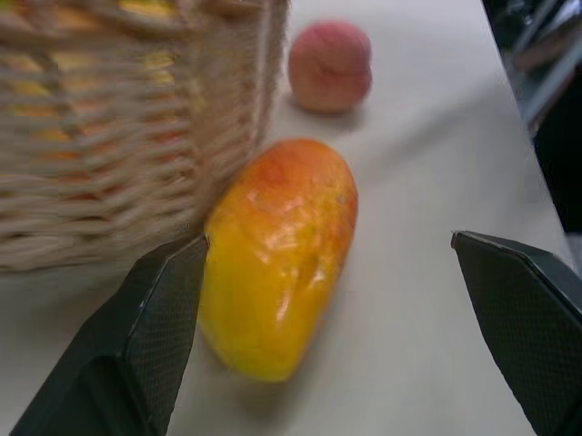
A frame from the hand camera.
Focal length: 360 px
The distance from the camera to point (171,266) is 8 cm.
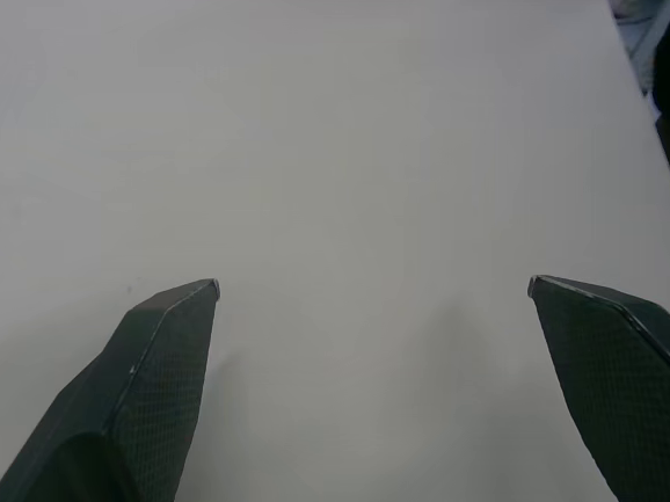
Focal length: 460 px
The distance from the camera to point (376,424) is 11 cm.
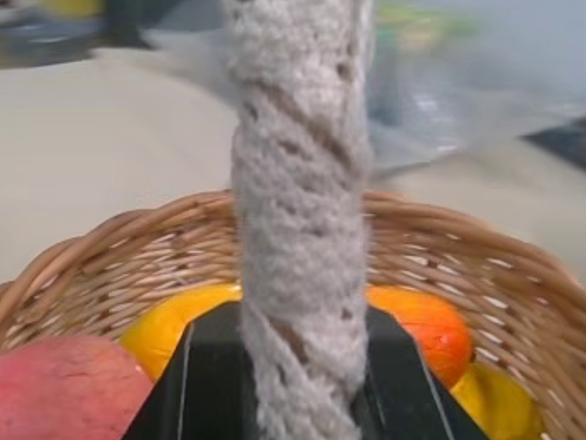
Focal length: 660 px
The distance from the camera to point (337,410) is 6 cm.
